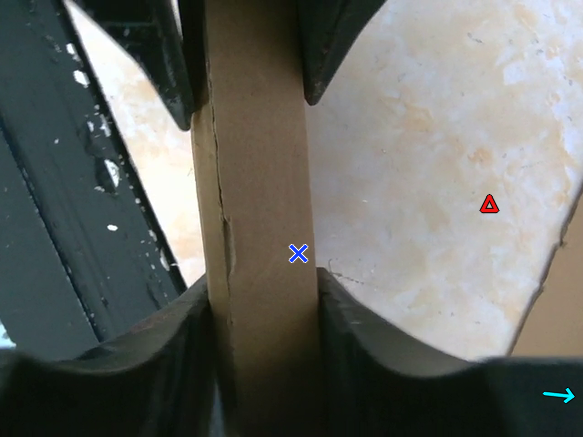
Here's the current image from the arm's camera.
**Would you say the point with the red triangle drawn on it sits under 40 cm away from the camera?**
yes

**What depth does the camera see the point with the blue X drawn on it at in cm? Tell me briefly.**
Close to 10.8 cm.

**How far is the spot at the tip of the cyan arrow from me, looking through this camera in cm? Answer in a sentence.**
That's 3.2 cm.

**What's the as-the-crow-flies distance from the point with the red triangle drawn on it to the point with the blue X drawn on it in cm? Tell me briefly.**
Estimated: 19.8 cm.

